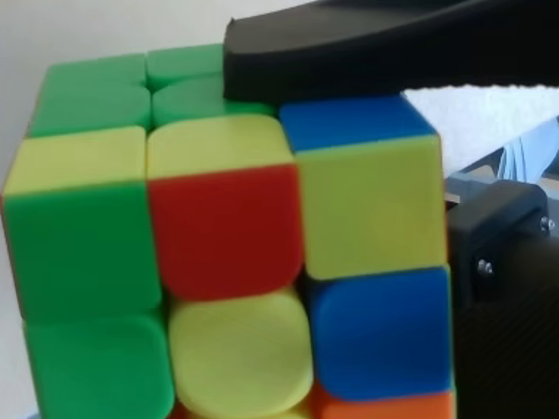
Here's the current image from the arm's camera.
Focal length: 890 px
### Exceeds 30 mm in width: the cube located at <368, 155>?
no

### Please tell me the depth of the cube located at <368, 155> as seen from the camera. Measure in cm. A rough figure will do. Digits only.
11

